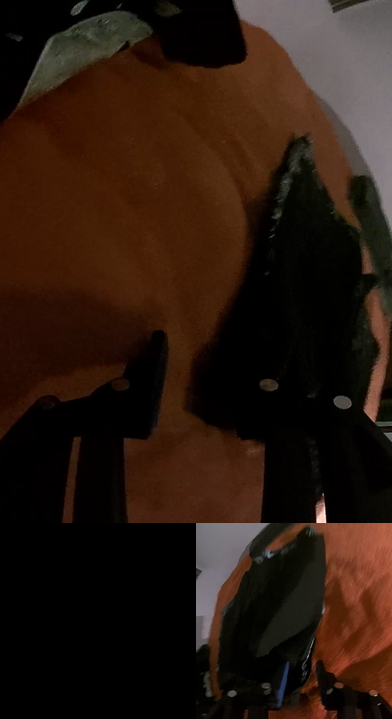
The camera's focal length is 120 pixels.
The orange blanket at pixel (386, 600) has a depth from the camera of four inches.
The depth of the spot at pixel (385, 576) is four inches.
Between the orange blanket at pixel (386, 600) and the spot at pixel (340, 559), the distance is four inches.
